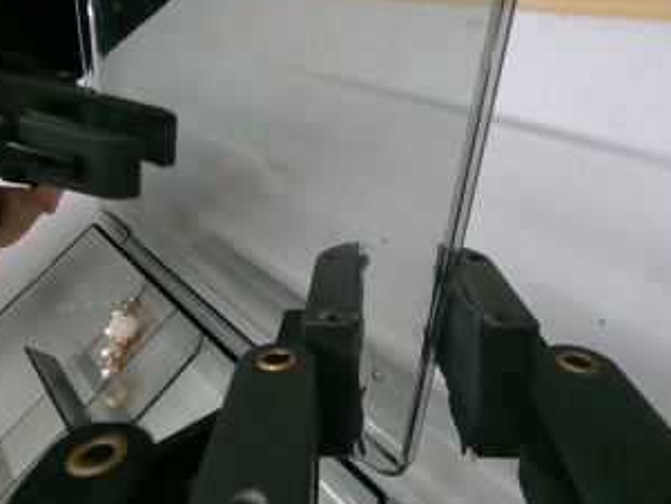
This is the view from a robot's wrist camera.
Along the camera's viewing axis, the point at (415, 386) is 0.10 meters out.
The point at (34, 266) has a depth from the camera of 0.31 meters.
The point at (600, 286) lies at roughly 0.16 meters from the camera.
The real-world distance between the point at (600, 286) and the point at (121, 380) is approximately 0.20 meters.
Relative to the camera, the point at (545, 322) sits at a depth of 0.16 meters.
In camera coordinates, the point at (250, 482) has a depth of 0.05 meters.
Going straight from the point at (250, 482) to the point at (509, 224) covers 0.17 meters.
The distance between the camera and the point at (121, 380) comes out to 0.22 meters.
